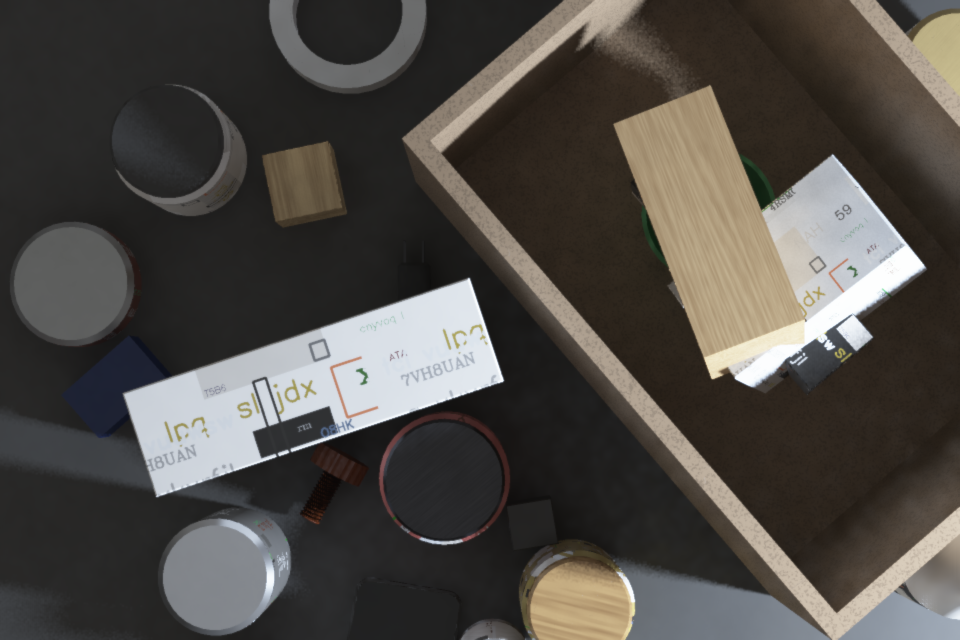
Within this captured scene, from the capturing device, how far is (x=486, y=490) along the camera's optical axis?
112.9 centimetres

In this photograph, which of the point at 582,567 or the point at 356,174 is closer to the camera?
the point at 582,567

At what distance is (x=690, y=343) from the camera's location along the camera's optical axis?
48.61 inches

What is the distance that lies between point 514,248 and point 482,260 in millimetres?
221

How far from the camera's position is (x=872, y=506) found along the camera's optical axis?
3.872 ft

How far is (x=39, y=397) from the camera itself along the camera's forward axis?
1236 millimetres

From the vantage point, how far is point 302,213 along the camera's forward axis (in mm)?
1195

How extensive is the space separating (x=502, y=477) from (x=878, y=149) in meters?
0.34

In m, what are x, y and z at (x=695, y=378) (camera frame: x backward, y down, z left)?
(-1.234, 0.041, -0.150)

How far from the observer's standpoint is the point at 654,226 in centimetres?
103.4

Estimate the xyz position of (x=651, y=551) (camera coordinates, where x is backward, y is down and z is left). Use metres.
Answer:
(-1.233, 0.161, -0.119)

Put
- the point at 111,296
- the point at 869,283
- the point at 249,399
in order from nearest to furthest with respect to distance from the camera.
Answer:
the point at 249,399, the point at 869,283, the point at 111,296

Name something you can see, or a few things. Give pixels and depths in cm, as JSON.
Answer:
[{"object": "jar", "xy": [575, 594], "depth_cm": 112.6}, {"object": "can", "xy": [75, 284], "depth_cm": 120.4}]

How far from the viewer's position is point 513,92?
111.2 centimetres

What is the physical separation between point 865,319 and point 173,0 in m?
0.53

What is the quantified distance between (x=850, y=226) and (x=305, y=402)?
36.1cm

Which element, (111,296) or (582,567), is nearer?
(582,567)

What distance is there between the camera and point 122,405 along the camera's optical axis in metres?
1.20
